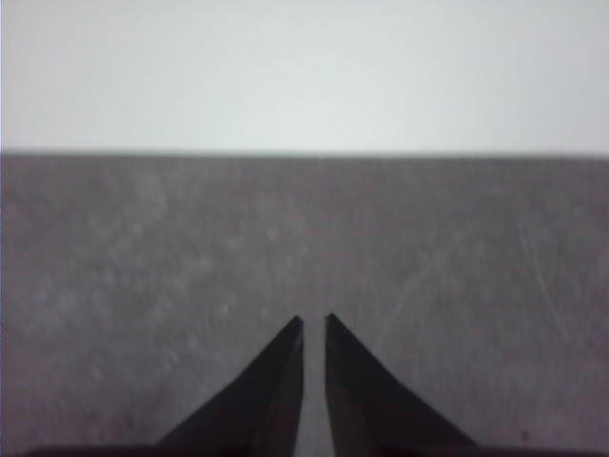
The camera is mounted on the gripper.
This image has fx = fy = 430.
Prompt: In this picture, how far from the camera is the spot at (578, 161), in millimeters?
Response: 723

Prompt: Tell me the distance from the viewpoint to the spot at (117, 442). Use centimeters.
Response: 26.4

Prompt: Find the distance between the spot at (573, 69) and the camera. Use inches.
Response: 25.6

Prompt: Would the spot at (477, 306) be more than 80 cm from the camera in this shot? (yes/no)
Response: no

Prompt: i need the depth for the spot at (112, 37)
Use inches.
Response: 25.1

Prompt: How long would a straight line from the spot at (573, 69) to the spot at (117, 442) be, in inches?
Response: 29.2

